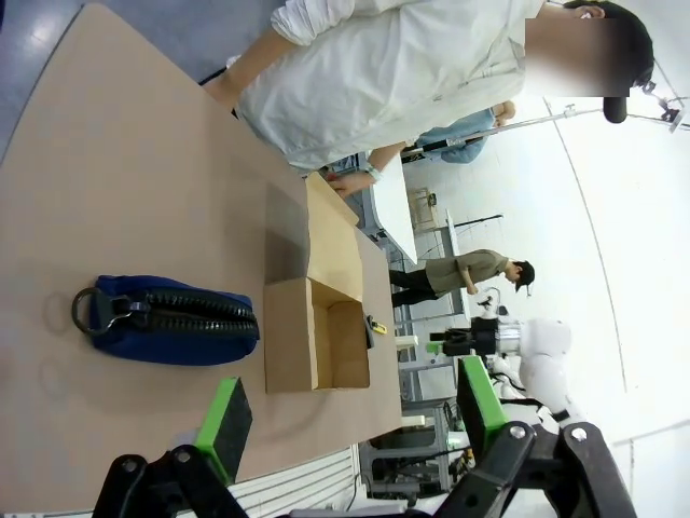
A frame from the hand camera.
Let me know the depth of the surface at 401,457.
Its depth is about 250 centimetres.
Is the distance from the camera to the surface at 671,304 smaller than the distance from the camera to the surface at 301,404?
no
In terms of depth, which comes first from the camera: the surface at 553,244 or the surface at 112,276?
It looks like the surface at 112,276 is nearer.
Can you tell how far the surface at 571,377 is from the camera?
Its depth is about 347 centimetres.
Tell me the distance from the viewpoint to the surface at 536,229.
Depth: 399 centimetres.
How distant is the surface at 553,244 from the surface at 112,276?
~432 centimetres
